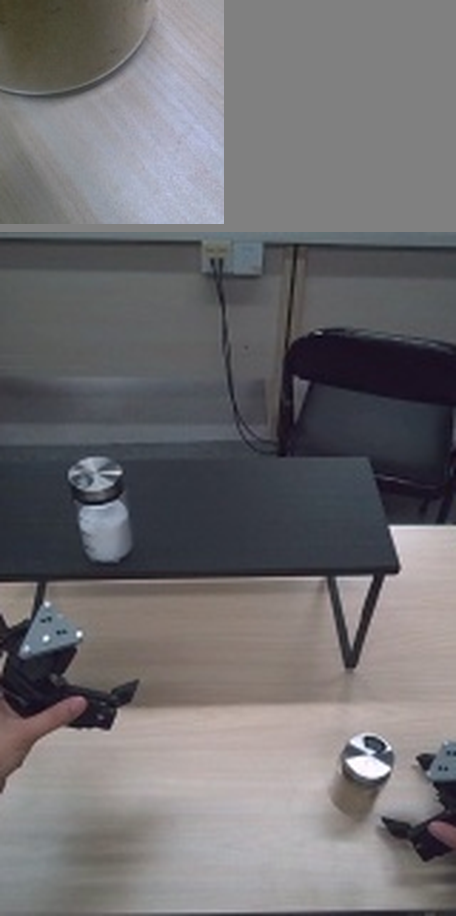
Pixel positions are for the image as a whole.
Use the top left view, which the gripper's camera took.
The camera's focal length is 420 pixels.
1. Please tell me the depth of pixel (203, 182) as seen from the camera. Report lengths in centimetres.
I'd say 12.3 centimetres.
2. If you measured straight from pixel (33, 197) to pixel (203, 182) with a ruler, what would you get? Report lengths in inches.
Estimated: 2.0 inches.
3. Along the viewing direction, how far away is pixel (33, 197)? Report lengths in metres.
Somewhere near 0.122 metres.
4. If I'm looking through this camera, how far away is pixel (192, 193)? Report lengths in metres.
It's 0.121 metres away.
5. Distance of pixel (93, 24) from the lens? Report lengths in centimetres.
Somewhere near 11.6 centimetres.
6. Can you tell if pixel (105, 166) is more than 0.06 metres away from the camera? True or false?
true
